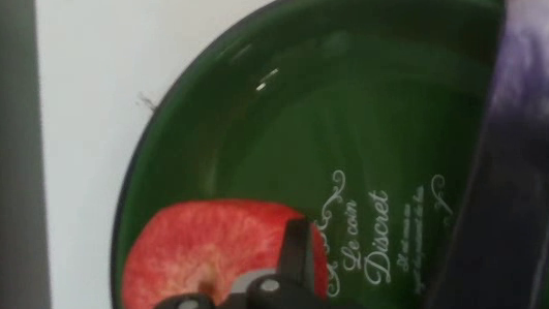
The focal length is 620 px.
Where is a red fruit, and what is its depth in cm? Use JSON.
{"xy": [196, 245], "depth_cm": 21.7}
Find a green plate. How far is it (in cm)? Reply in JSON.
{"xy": [334, 107], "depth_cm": 27.5}
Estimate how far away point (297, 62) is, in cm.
27.6
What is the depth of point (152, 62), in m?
0.306
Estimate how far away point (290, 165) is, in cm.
27.6
